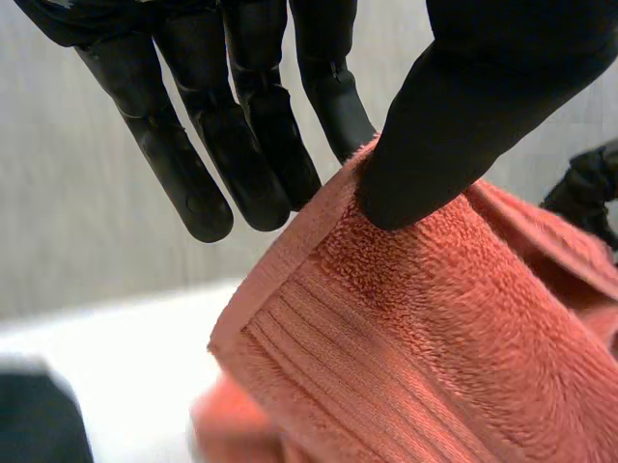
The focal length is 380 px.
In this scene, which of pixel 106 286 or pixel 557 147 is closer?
pixel 106 286

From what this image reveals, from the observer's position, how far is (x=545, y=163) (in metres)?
1.081

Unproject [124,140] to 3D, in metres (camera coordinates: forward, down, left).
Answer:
(0.583, -0.146, 0.288)

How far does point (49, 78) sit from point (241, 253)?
0.391 meters

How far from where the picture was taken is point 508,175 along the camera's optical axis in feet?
3.328

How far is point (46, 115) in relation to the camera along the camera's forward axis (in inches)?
20.95

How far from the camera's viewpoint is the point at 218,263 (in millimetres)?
688

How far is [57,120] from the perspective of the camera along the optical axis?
0.539m

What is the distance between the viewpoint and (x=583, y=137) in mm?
1147

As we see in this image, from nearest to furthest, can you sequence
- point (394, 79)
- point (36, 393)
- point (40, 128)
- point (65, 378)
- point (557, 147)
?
point (36, 393), point (65, 378), point (40, 128), point (394, 79), point (557, 147)

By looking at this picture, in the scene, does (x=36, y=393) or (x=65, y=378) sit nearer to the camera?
(x=36, y=393)

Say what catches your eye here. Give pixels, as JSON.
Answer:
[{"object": "towel", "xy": [425, 338]}]

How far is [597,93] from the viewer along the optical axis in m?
1.138

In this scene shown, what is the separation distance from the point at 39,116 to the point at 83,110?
56 mm

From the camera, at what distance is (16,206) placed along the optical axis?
0.535 meters

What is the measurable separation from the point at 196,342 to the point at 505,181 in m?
0.907

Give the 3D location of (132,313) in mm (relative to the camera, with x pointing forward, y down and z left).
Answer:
(576, 120, 271)

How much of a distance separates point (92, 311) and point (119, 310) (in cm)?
4.3
